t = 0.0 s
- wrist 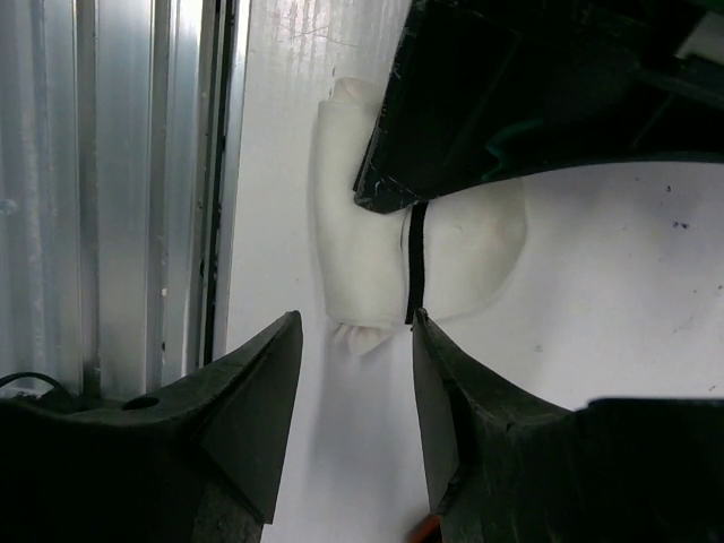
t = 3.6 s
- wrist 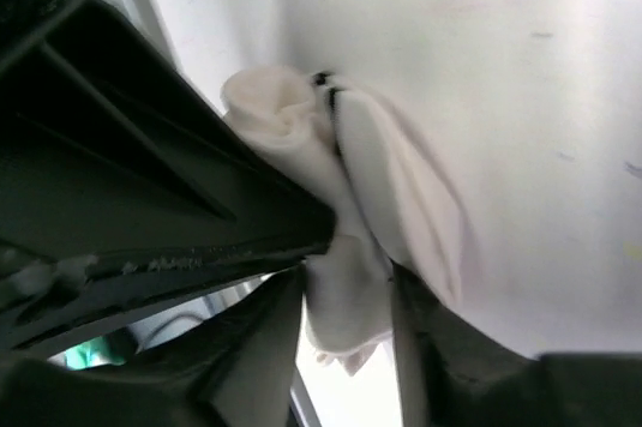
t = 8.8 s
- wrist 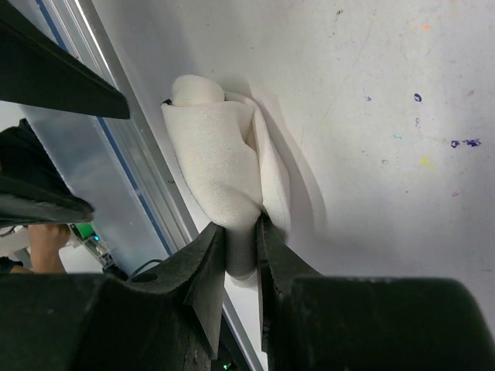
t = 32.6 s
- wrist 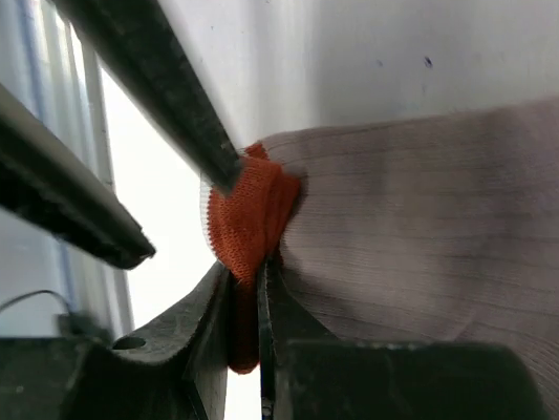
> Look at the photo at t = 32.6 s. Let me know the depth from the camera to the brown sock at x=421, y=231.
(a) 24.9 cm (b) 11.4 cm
(b)
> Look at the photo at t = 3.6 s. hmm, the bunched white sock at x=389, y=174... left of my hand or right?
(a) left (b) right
(b)
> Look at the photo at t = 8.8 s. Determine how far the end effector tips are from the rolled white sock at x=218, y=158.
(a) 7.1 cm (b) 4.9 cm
(b)
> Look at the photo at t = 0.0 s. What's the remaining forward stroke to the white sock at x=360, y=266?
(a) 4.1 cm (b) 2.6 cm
(b)
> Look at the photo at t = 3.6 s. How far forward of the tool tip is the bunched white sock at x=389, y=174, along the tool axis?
0.5 cm
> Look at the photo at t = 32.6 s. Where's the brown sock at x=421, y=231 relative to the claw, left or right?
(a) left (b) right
(b)
